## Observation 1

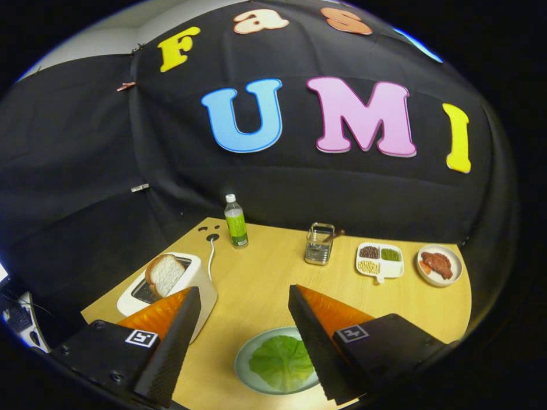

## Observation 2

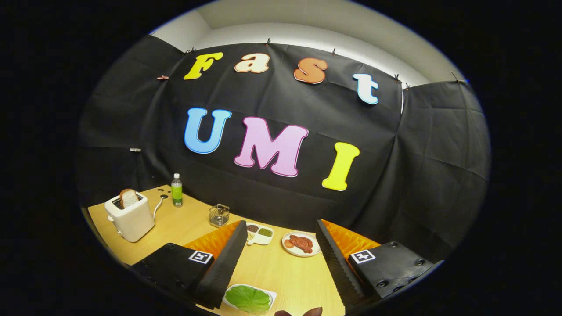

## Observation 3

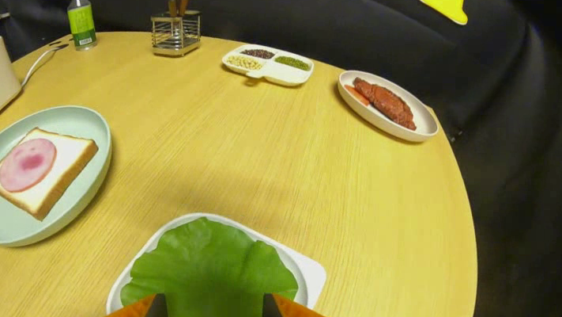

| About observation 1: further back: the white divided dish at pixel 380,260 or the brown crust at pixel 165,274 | white divided dish |
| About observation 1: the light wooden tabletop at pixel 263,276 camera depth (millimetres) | 501 |
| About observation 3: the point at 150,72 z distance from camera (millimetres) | 409 |
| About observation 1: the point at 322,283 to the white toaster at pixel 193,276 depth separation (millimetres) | 153 |
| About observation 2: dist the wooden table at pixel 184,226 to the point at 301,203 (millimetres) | 635 |
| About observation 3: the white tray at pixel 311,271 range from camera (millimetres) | 197 |
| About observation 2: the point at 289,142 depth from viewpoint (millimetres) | 742 |
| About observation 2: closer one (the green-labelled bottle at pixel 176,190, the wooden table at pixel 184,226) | wooden table |
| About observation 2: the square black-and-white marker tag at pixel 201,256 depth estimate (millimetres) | 58 |
